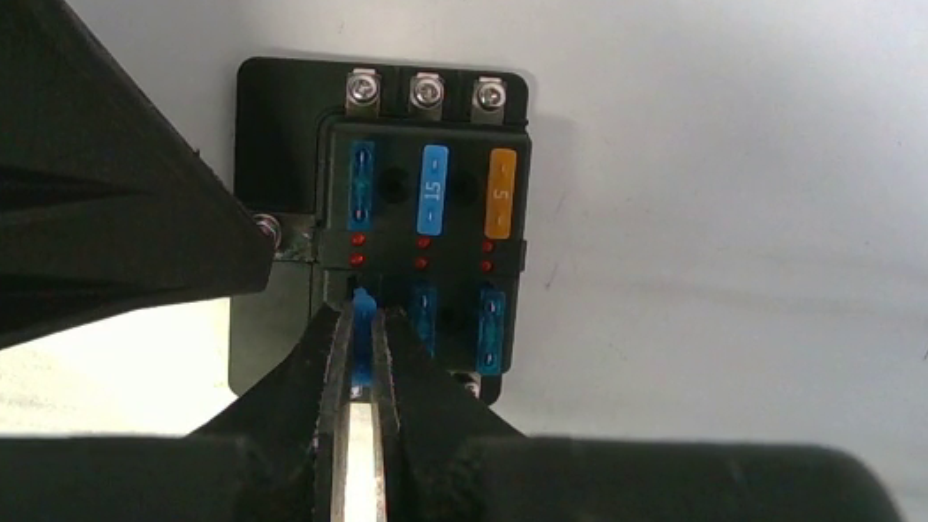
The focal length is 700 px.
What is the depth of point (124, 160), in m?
0.120
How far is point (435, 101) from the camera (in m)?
0.168
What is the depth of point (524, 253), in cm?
16.9
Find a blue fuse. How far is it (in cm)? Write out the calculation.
Position in the image: (433, 165)
Endpoints: (428, 235), (436, 145)
Apparent size = √((436 - 428)² + (235 - 145)²) = 90 px
True size ≈ 2.1 cm
Distance from the camera = focal length · true size / apparent size = 700 · 2.1 / 90 = 16.3 cm
